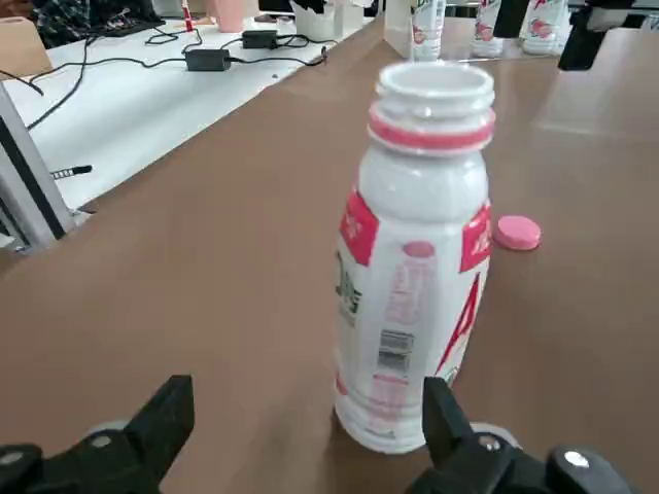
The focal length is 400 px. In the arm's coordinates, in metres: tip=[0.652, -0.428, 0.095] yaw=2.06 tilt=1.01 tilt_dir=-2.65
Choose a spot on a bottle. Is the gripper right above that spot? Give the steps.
Bottle: at (413, 267)
Spot straight below the gripper: (321, 480)
Error right in the image ~ 0.039 m
Error up in the image ~ 0.019 m
Image right, in the arm's axes = (cos(yaw), sin(yaw)) = (cos(2.06), sin(2.06)) = (-0.470, 0.883)
Image up, in the arm's axes = (-sin(yaw), cos(yaw)) = (-0.883, -0.470)
Move = error right * image right + error up * image up = 0.039 * (-0.470, 0.883) + 0.019 * (-0.883, -0.470) = (-0.035, 0.026) m
New position = tip + move = (0.652, -0.428) + (-0.035, 0.026) = (0.617, -0.402) m
Distance to move = sqrt((-0.035)**2 + 0.026**2) = 0.044 m
Lined up (within 0.02 m)? 0.044 >= 0.02, so no
